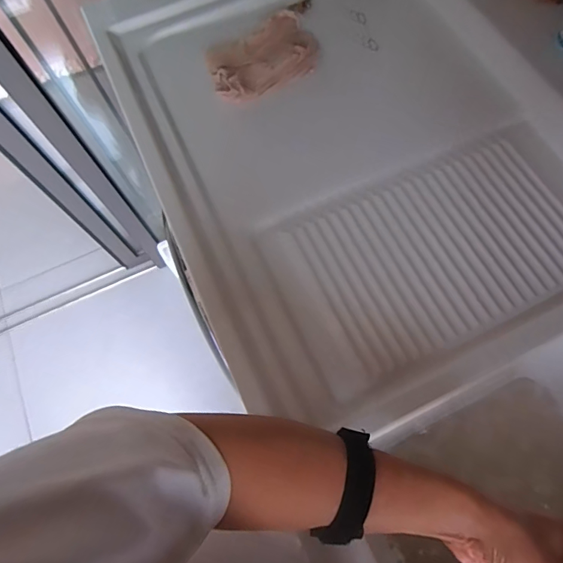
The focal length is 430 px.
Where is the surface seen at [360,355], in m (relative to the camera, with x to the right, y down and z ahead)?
(0.084, 0.078, 0.455)

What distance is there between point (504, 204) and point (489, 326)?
0.531 ft

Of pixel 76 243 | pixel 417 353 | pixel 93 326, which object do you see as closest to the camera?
pixel 417 353

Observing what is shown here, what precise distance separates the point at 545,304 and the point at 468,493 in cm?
26.1

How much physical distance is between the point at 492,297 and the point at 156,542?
16.27 inches

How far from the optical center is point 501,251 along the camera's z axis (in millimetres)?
494

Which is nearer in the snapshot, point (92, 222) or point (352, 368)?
point (352, 368)

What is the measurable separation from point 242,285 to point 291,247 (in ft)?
0.245

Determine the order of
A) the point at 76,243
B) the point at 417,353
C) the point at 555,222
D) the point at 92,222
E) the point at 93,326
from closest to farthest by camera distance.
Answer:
the point at 417,353 → the point at 555,222 → the point at 92,222 → the point at 93,326 → the point at 76,243

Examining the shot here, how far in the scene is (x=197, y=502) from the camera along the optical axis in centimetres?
22.9

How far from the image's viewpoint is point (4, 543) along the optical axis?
143mm

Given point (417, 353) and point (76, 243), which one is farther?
point (76, 243)

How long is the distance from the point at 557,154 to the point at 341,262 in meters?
0.337

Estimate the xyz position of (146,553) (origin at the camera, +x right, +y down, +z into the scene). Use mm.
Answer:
(-55, 112, 184)

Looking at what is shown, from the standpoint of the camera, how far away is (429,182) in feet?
1.726

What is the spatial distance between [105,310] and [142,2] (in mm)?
967

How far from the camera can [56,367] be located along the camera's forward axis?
4.439 feet

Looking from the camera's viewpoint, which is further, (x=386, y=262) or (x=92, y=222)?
(x=92, y=222)

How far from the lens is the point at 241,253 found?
1.617 feet

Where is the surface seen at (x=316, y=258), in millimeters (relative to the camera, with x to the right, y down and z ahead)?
(41, -27, 501)

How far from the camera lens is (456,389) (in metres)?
0.431

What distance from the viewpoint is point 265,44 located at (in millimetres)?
616

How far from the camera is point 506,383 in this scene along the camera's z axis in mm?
591
